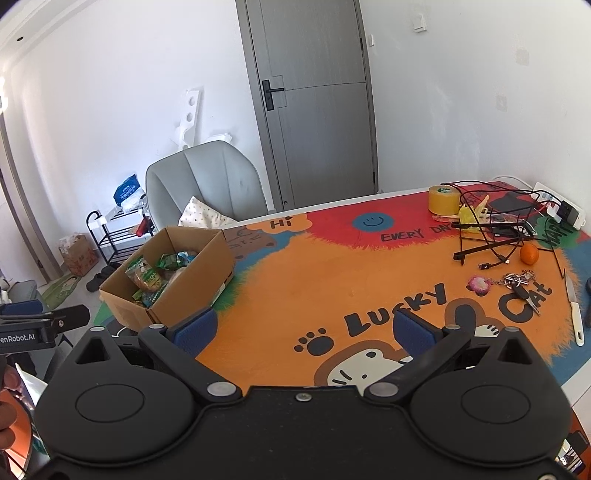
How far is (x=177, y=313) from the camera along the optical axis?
35.1 cm

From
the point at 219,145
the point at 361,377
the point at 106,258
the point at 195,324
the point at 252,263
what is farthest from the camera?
the point at 106,258

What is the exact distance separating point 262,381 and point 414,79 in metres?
1.448

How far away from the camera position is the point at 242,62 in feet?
5.135

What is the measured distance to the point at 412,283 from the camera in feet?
1.381

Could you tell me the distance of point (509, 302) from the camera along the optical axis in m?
0.336

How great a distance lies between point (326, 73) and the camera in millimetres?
1676

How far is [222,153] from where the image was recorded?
103.6 cm

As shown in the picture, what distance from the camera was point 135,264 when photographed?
41.0 centimetres

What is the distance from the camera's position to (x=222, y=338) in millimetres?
382

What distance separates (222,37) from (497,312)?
2063 millimetres

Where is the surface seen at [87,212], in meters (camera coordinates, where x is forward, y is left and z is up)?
(1.934, 1.966, 0.286)

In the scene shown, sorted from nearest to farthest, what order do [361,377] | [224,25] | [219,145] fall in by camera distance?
1. [361,377]
2. [219,145]
3. [224,25]

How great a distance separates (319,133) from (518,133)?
4.868 feet

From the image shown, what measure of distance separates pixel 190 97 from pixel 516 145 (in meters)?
1.887

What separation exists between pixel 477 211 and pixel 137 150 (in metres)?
2.172

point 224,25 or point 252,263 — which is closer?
point 252,263

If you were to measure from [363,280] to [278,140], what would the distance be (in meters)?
1.687

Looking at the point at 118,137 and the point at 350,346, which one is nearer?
the point at 350,346

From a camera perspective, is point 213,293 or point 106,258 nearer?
point 213,293

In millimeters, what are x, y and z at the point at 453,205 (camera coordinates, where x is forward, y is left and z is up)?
(558, -341, 88)

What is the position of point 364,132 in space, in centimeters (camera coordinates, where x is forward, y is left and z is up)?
(193.8, -46.1, 84.4)

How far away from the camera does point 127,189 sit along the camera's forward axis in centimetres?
179.6
